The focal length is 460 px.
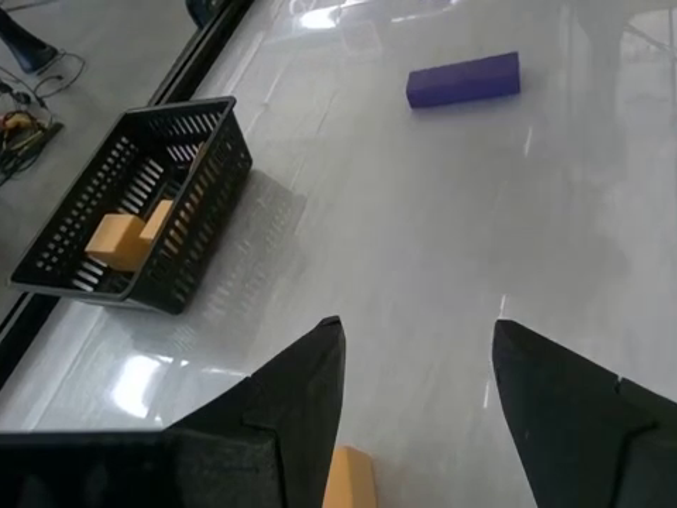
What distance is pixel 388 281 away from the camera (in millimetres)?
257

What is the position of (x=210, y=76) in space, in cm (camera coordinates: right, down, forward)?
(-12.5, -17.4, 46.3)

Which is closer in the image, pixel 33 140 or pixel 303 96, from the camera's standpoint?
pixel 303 96

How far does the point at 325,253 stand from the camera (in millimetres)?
286

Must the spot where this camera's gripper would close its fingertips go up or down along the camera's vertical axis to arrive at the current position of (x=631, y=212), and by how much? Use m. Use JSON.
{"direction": "up", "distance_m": 0.042}

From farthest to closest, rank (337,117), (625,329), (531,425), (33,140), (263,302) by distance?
(33,140)
(337,117)
(263,302)
(625,329)
(531,425)

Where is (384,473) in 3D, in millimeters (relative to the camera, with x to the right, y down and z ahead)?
(21, 99, 203)

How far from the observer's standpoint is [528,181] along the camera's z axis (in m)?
0.256

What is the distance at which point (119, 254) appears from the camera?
0.314 meters

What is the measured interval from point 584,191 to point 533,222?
3.3cm

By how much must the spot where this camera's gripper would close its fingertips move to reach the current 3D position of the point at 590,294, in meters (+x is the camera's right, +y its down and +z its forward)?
(0.100, -0.001, 0.100)

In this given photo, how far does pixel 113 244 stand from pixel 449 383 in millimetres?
234

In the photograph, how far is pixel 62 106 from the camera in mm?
2862

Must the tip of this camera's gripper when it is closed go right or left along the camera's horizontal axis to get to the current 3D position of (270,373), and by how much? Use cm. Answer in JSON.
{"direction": "left", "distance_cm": 3.1}

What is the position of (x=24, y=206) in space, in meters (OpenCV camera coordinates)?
(-1.526, -0.230, 2.362)

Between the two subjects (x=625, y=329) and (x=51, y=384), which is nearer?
(x=625, y=329)

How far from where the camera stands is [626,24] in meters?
0.290

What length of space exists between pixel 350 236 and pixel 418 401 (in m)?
0.112

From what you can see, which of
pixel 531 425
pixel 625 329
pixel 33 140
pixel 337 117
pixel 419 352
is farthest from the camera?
pixel 33 140

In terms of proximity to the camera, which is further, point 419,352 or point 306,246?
point 306,246

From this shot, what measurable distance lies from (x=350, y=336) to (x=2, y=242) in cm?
255.5

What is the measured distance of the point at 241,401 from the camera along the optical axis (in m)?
0.067

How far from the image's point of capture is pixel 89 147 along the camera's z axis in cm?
245.3

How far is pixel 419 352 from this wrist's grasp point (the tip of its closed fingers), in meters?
0.125

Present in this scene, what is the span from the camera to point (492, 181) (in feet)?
0.868

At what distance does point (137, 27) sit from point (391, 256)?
347.6 centimetres

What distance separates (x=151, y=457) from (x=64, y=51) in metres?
4.086
